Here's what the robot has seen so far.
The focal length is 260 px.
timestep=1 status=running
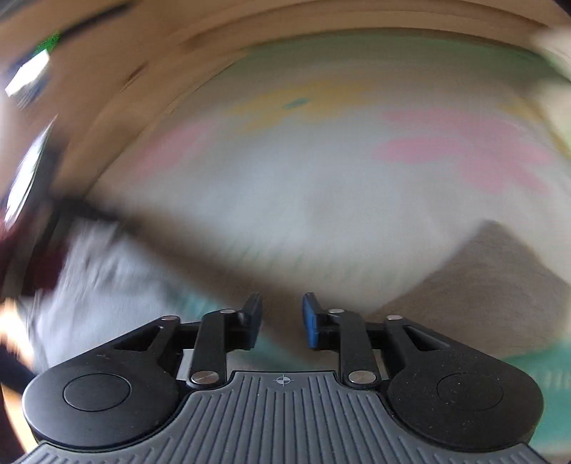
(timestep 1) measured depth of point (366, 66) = 38.9 cm
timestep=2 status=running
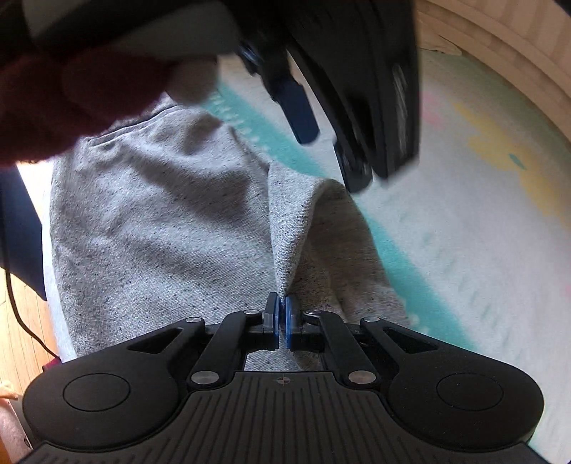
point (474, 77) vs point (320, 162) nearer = point (320, 162)
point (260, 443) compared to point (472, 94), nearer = point (260, 443)
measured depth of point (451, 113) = 29.8 cm
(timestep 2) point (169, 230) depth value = 17.6 cm
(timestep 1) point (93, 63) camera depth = 68.0 cm
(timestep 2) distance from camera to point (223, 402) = 5.0 cm
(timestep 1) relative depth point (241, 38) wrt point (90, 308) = 59.4 cm
